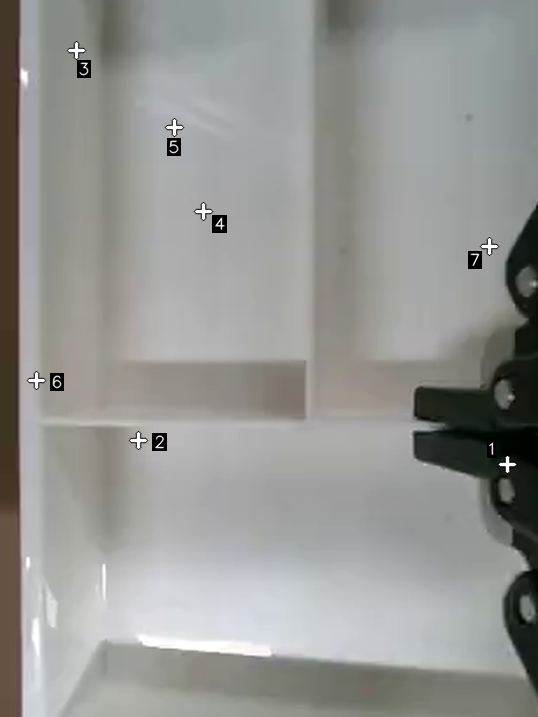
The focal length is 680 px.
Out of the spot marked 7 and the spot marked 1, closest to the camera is the spot marked 1.
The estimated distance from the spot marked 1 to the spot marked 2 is 11.3cm.
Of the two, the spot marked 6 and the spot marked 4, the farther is the spot marked 4.
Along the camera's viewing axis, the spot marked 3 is 18.3cm out.
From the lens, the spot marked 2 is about 19.5cm away.
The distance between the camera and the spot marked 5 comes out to 19.5cm.
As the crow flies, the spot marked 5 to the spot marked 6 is 8.3cm.
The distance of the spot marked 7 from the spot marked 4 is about 8.0cm.
